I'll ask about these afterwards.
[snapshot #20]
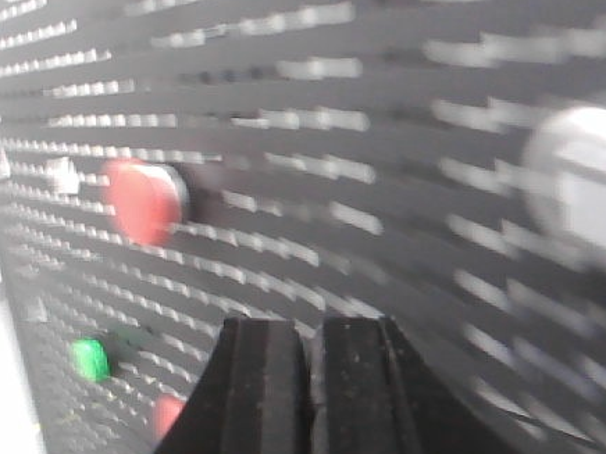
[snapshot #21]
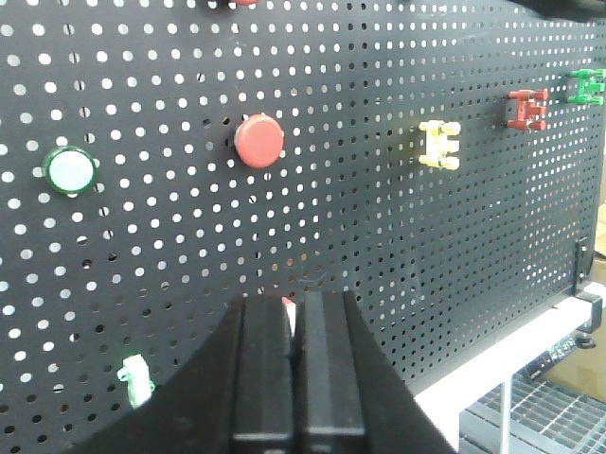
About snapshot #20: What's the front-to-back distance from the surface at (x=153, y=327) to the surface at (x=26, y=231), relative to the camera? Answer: The gap is 5.8 inches.
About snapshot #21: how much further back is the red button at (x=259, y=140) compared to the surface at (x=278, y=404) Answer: 10.1 inches.
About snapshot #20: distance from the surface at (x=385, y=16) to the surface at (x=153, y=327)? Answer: They're about 9.8 inches apart.
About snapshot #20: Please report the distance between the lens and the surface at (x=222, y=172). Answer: Somewhere near 11.4 inches.
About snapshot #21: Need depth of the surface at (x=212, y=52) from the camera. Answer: The surface at (x=212, y=52) sits about 12.7 inches away.
